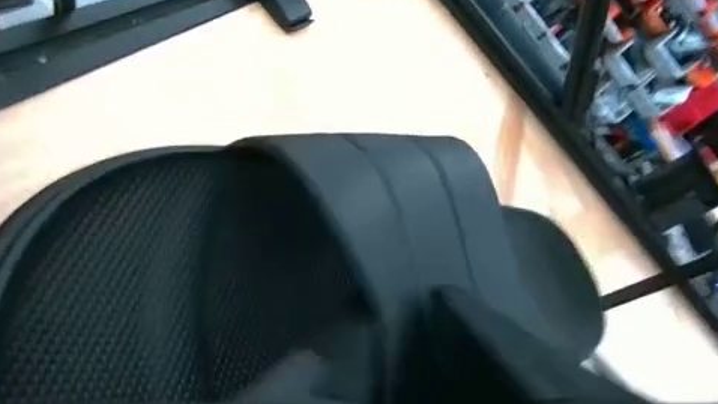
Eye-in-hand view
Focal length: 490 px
By what amount is the point at (613, 370) deeper than the point at (125, 350)?
Answer: Around 18.8 cm.
By what amount is the point at (514, 24) deeper than the point at (81, 24)?
Answer: Around 30.0 cm.
By what amount is the point at (247, 286) deeper than the point at (543, 377)?
Answer: Around 4.9 cm.
